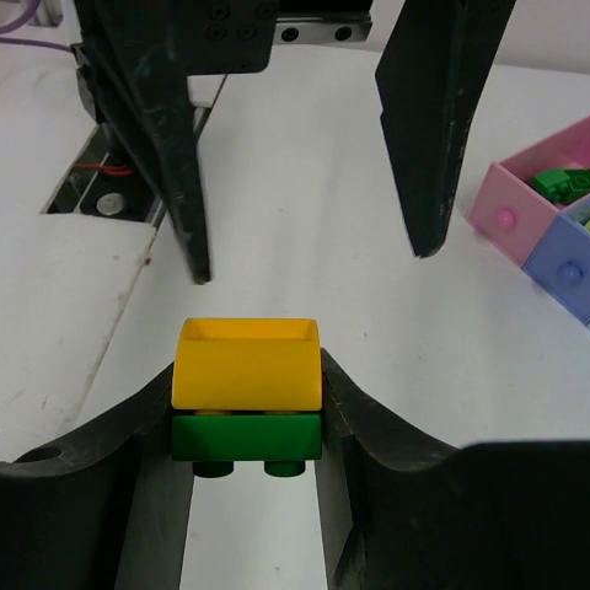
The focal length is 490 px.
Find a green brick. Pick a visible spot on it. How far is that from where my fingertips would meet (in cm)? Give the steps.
Where the fingertips would meet: pixel (256, 361), depth ~ 14.9 cm
Green brick: pixel (237, 436), depth ~ 11.1 cm
Forward = object depth - fingertip depth = 11.1 - 14.9 = -3.8 cm
Right of the fingertips ~ -0.3 cm
Down from the fingertips ~ 1.3 cm
Distance = sqrt(forward**2 + right**2 + down**2) = sqrt((-3.8)**2 + (-0.3)**2 + 1.3**2) = 4.0 cm
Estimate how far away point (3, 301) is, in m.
0.443
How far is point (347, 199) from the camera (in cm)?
51.3
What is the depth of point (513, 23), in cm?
62.5
